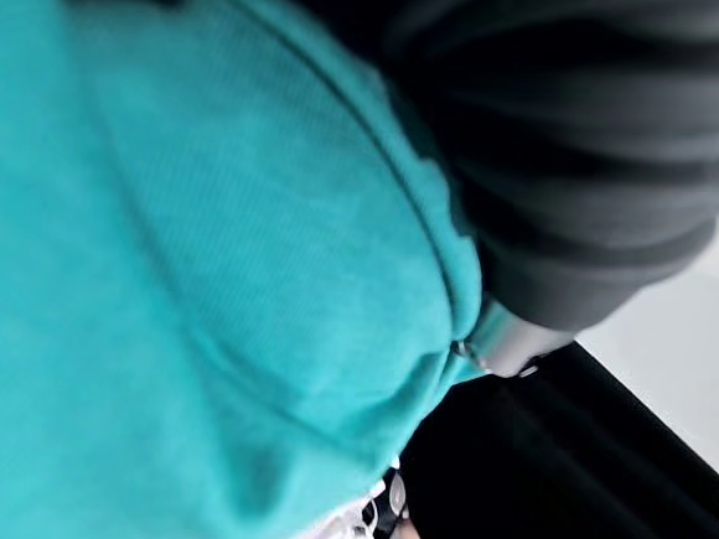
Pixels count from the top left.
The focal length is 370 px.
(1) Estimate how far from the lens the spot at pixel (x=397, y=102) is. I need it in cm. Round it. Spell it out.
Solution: seven centimetres
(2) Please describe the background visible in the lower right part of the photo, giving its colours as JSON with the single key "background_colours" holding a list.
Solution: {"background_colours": ["black", "light grey"]}
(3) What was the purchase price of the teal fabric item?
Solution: The price of the teal fabric item cannot be determined from the photo.
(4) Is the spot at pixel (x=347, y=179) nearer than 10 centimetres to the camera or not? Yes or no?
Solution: yes
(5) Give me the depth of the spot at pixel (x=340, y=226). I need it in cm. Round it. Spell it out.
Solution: seven centimetres
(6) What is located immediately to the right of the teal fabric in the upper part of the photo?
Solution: A dark, ridged object is next to the teal fabric on its right.
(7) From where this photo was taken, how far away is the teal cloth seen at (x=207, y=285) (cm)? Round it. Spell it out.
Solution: seven centimetres
